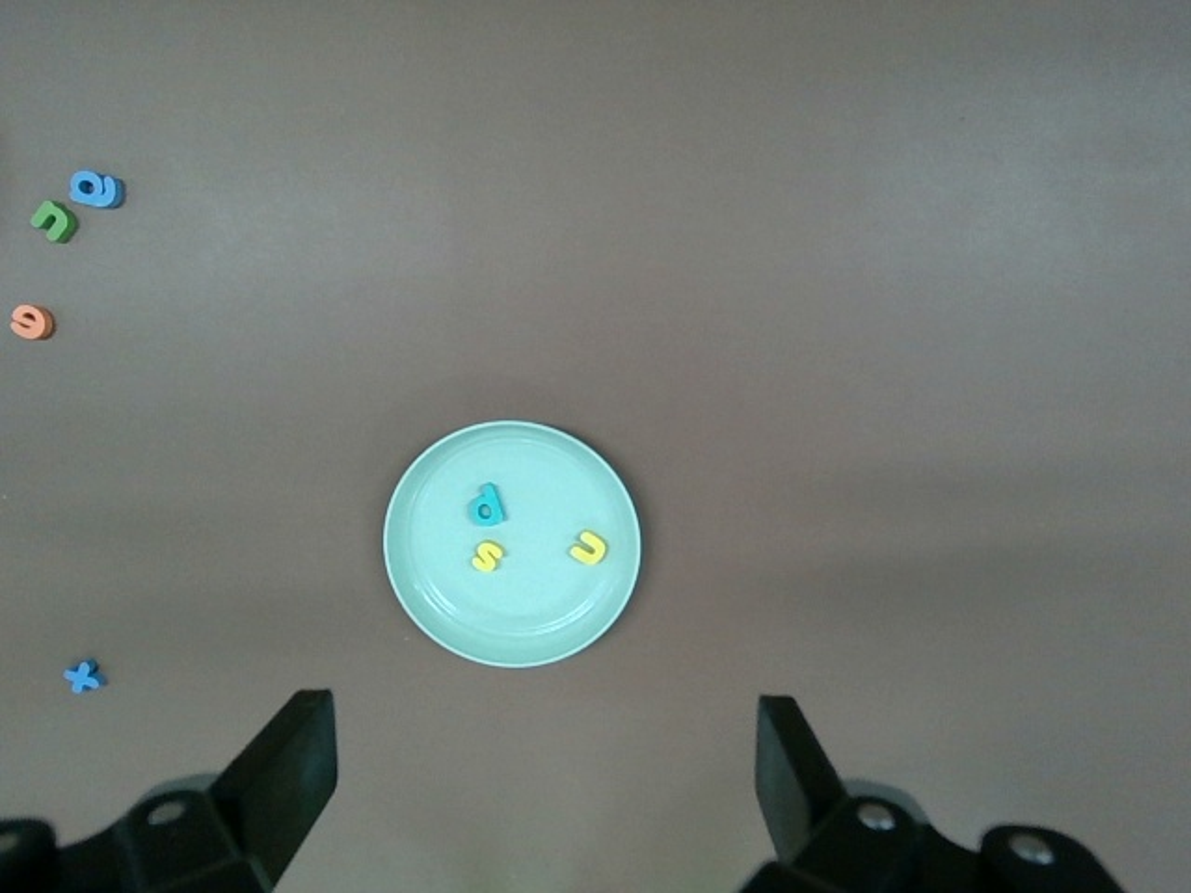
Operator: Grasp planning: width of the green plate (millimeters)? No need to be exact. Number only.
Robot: 200
